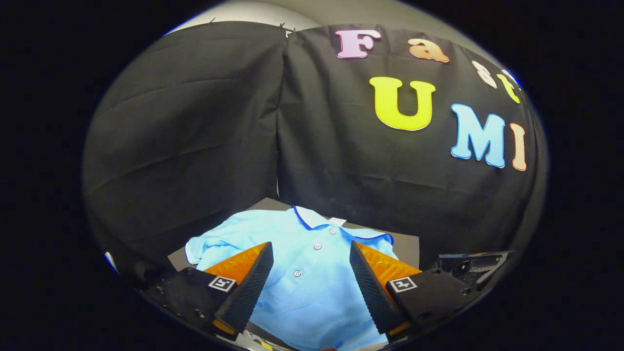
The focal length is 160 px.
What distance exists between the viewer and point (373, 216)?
33.54 inches

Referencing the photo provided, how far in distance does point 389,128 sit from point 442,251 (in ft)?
2.933

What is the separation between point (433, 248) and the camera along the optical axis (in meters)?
0.690

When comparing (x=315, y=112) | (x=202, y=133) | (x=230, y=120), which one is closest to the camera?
(x=202, y=133)

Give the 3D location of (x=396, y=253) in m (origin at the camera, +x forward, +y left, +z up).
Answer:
(0.235, -0.143, -0.147)

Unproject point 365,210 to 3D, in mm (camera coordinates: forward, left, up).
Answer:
(862, -279, -185)

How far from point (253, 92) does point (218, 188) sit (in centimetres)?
55.6

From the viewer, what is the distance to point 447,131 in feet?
1.710

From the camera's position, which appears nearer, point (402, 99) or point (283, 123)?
point (402, 99)

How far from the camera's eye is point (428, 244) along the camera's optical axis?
2.307 feet

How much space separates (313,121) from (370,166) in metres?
0.393

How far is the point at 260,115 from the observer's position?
2.281ft

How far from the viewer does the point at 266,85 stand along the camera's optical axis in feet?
2.117

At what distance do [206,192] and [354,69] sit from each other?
100.6 cm

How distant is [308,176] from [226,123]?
0.540 metres

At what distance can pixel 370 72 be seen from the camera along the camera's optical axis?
0.593 metres

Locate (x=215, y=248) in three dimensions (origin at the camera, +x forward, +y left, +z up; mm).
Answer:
(185, 152, -114)

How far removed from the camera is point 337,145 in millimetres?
791

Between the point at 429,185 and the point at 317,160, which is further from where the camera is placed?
the point at 317,160

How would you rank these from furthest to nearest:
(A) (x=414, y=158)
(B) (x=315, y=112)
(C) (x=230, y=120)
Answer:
(B) (x=315, y=112), (A) (x=414, y=158), (C) (x=230, y=120)

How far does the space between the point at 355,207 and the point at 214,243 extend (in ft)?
2.601

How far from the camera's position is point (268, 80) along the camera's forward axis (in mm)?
641

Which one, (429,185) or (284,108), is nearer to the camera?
(429,185)
